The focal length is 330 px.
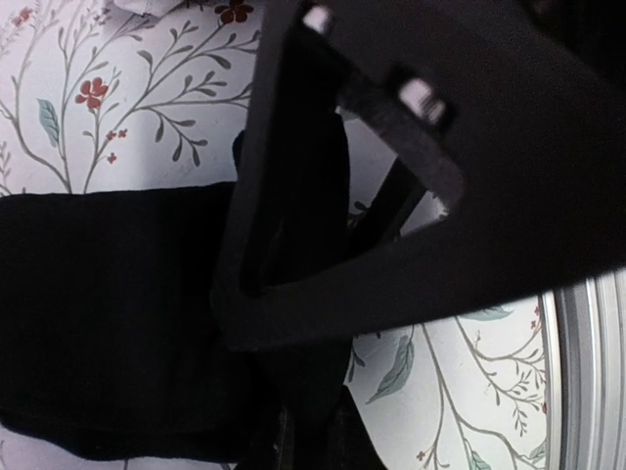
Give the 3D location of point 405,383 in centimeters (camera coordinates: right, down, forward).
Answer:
(3.6, 5.7, 11.3)

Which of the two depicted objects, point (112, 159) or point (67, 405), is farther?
point (112, 159)

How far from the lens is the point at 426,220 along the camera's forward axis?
0.416 feet

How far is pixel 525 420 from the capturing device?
0.396 ft

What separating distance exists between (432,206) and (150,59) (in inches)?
5.23

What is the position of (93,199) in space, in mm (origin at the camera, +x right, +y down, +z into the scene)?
(-74, -10, 97)

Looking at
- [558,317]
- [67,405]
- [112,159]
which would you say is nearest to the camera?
[67,405]

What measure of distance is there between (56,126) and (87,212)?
47mm

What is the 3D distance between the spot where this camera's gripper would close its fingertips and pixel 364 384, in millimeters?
25

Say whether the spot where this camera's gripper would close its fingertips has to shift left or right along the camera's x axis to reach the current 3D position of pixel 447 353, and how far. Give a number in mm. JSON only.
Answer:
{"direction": "right", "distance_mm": 54}

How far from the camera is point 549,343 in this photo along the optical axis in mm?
131

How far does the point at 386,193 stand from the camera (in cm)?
9.7

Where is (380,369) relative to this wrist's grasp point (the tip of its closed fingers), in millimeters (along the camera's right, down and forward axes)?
(25, -1, 19)

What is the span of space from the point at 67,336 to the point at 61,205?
0.144 feet

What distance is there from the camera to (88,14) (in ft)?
0.38

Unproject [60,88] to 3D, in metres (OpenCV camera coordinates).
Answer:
(-0.107, -0.061, 0.106)

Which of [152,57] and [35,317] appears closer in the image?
[35,317]

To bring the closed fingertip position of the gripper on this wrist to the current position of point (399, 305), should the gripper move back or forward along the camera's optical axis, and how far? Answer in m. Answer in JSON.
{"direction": "back", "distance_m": 0.051}

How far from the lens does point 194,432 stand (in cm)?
9.0

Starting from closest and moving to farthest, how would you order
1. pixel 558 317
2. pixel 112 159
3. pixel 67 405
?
pixel 67 405
pixel 112 159
pixel 558 317

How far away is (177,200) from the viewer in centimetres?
10.4

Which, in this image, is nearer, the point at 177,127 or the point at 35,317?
the point at 35,317

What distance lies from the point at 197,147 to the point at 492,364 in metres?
0.15

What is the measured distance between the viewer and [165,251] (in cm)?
10.0

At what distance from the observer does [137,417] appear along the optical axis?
8.4cm
